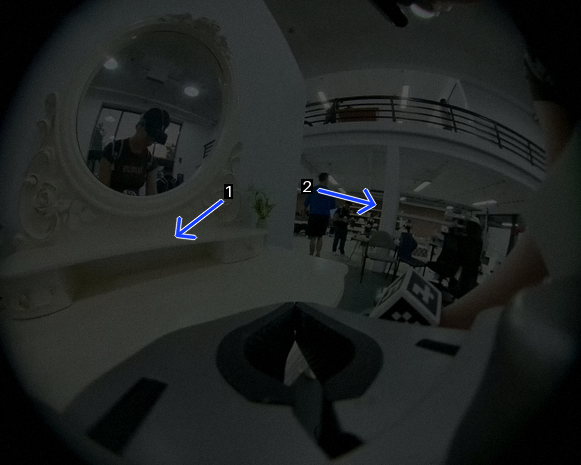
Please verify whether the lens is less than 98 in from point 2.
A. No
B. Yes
A
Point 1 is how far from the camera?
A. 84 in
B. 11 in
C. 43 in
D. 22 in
B
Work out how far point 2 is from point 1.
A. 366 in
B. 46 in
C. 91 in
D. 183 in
D
